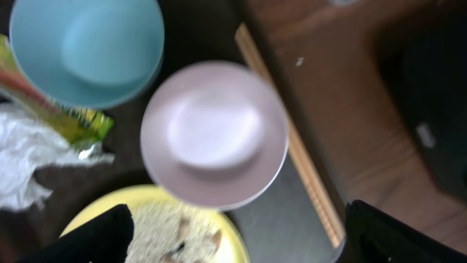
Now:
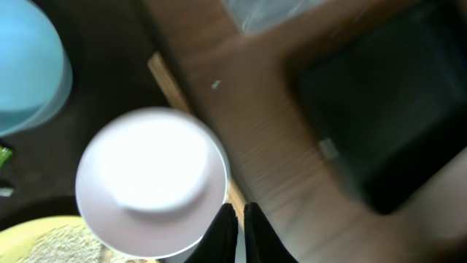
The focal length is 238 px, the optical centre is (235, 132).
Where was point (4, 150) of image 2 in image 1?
[108, 119]
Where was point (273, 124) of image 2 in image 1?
[360, 106]
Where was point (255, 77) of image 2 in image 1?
[344, 53]
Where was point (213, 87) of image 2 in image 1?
[298, 64]
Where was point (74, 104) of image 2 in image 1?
[164, 78]
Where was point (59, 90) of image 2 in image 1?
[159, 63]
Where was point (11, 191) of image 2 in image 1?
[113, 157]
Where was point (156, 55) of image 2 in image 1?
[242, 27]
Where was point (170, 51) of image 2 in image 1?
[256, 25]
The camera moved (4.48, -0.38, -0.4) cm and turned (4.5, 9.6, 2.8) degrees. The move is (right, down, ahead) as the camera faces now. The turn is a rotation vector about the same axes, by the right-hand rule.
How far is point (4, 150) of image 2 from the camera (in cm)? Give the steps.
Match in image 1: (108, 119)
Lens distortion: small
With the camera's turn undone = (108, 119) rotated by (-4.5, -9.6, -2.8) degrees = (51, 145)
Shift in x = 51 − 4 = 47 px
Pixels from centre = 51 − 235 = -184 px
Depth = (focal length × move right − pixels from centre × move ahead) ÷ shift = (238 × 4.48 − (-184) × (-0.4)) ÷ 47 = (1066.24 − 73.6) ÷ 47 = 992.64 ÷ 47 = 21.1 cm
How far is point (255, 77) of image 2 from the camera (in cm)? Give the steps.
Match in image 1: (344, 53)
Lens distortion: small
With the camera's turn undone = (344, 53) rotated by (-4.5, -9.6, -2.8) degrees = (294, 73)
Shift in x = 294 − 255 = 39 px
Pixels from centre = 294 − 235 = 59 px
Depth = (focal length × move right − pixels from centre × move ahead) ÷ shift = (238 × 4.48 − 59 × (-0.4)) ÷ 39 = (1066.24 − (-23.6)) ÷ 39 = 1089.84 ÷ 39 = 27.9 cm
